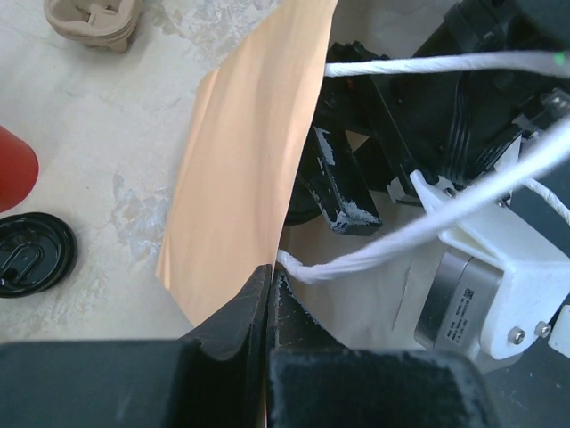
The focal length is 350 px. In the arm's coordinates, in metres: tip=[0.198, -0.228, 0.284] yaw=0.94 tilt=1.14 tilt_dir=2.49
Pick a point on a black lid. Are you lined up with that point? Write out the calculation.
Black lid: pixel (38, 245)
Going straight down, the gripper lands at: (270, 306)
Gap right in the image: about -0.253 m
Gap up in the image: about 0.060 m
Image right, in the arm's axes = (cos(yaw), sin(yaw)) = (cos(0.94), sin(0.94)) = (0.590, 0.808)
Image up, in the arm's axes = (-sin(yaw), cos(yaw)) = (-0.808, 0.590)
Move = gap right * image right + gap up * image up = -0.253 * (0.590, 0.808) + 0.060 * (-0.808, 0.590) = (-0.198, -0.169) m
Goal = tip + move = (0.198, -0.228) + (-0.198, -0.169) = (0.000, -0.397) m
Length of the move = sqrt((-0.198)^2 + (-0.169)^2) = 0.260 m
Lined up (within 0.02 m)? 0.260 >= 0.02, so no
